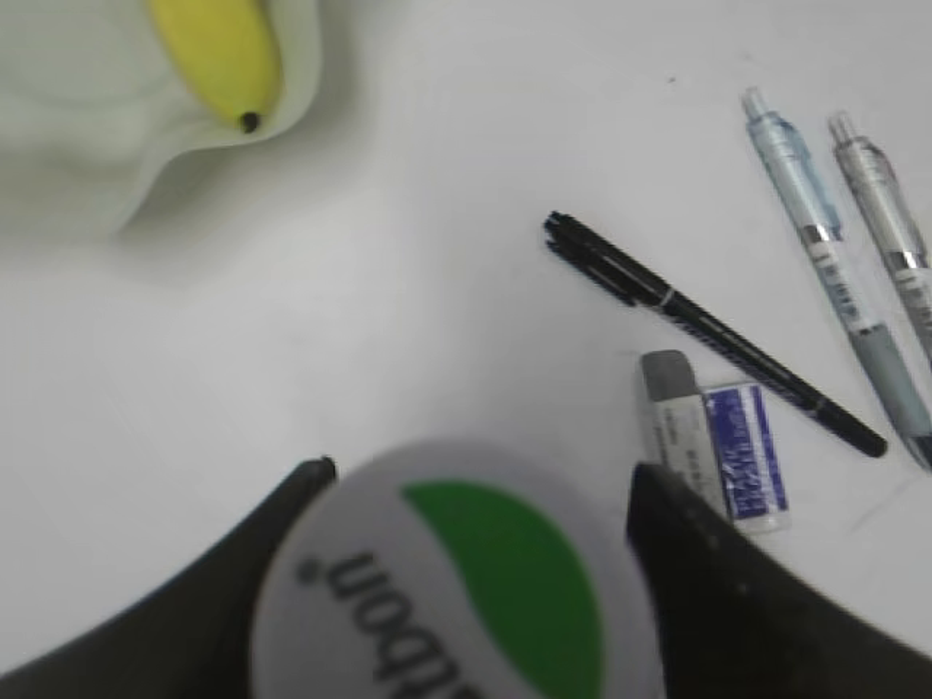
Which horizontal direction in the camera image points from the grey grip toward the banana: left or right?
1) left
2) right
1
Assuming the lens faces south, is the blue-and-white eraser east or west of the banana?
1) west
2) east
1
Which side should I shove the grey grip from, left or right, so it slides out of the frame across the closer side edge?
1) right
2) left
2
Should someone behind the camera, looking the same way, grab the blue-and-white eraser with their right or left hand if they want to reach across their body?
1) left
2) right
1
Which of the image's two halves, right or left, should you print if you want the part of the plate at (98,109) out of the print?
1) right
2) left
1
